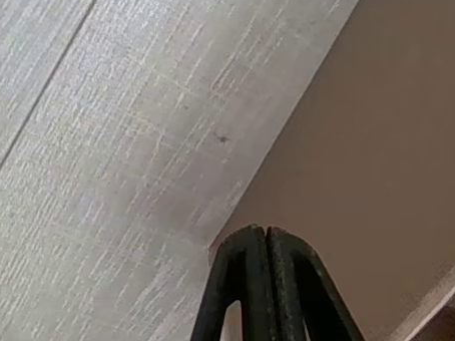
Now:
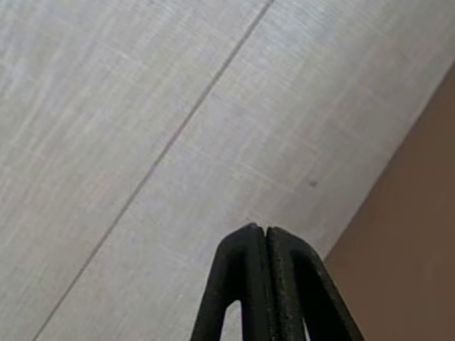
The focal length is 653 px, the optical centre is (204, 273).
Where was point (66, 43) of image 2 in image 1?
out of view
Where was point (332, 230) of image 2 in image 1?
[240, 189]
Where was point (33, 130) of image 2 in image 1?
out of view
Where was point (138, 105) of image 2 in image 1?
out of view
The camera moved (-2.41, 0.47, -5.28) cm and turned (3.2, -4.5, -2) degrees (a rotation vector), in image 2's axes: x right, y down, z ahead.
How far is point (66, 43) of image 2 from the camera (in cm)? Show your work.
In image 1: out of view, so can't triangulate
Depth by eye ≈ 27.8 cm
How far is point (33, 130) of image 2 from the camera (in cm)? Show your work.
In image 1: out of view, so can't triangulate
Depth by eye ≈ 30.5 cm
